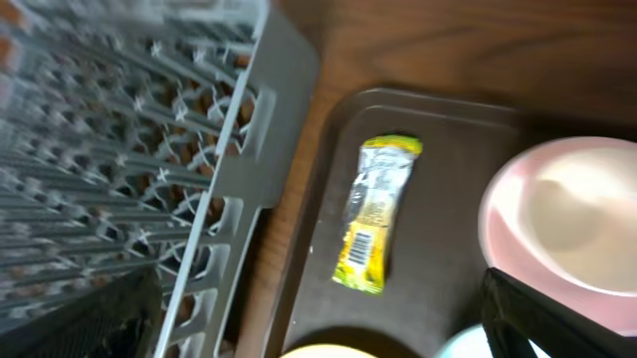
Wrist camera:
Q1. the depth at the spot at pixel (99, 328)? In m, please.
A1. 0.070 m

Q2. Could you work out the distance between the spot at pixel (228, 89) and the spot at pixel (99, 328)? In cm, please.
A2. 32.4 cm

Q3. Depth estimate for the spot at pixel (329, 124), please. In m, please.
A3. 0.320 m

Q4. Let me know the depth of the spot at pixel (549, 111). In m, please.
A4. 0.256 m

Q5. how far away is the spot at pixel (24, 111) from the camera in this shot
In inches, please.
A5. 19.2 in

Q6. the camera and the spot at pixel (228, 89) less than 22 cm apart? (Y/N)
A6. N

